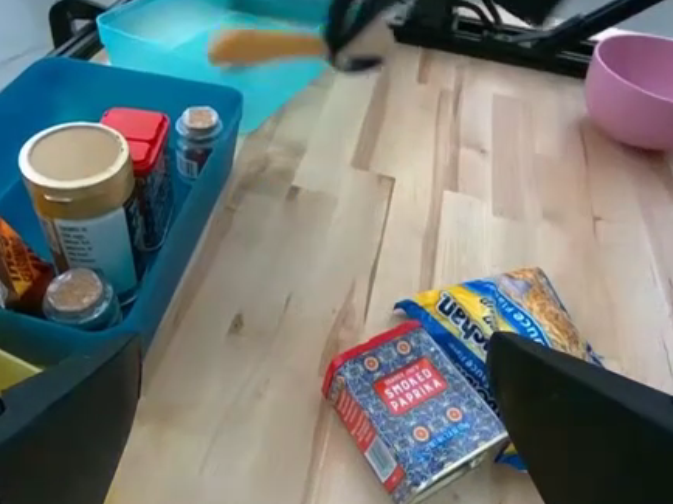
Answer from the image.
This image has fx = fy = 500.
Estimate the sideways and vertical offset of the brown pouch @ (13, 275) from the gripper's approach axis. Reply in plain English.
The gripper should go 15.5 cm to the left and 4.5 cm down.
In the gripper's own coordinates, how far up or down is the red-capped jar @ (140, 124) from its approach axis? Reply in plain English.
The red-capped jar @ (140, 124) is 2.8 cm up.
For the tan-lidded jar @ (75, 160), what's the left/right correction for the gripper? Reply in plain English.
It comes to 12.2 cm to the left.
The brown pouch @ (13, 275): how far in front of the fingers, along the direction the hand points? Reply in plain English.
Estimated 16.0 cm.
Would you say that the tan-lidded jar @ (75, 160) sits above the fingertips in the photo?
Yes.
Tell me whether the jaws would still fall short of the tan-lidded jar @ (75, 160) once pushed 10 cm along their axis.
Yes.
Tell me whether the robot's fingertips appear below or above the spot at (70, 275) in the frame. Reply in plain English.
In the frame, the robot's fingertips are below the spot at (70, 275).
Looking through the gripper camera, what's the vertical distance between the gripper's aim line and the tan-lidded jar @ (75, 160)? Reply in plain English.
Moving 1.4 cm up aligns it.
